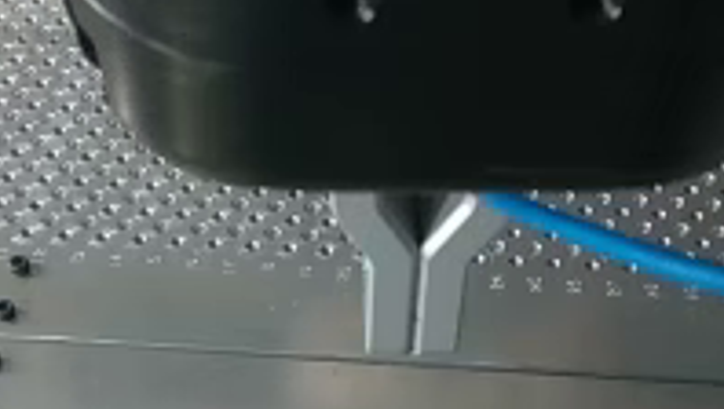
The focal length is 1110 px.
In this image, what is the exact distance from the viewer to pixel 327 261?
1.909 ft

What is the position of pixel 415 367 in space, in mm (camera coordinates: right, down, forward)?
(26, 79, 537)

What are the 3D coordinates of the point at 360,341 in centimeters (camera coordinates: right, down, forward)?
(-0.1, 6.8, 54.6)

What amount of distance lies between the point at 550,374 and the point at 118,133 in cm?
28.4

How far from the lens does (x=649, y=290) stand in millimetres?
578

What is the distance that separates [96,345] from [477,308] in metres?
0.191

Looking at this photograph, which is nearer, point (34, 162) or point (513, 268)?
point (513, 268)

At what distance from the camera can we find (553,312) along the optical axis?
0.565m

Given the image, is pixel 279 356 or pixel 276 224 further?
pixel 276 224

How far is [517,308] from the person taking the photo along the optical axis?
565mm

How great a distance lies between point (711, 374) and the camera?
0.542 metres

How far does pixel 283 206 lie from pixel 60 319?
0.136m

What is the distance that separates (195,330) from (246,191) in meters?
0.099

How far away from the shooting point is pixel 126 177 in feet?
2.030

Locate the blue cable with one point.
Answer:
[711,279]

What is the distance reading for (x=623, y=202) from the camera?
620mm

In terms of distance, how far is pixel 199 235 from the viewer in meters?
0.592
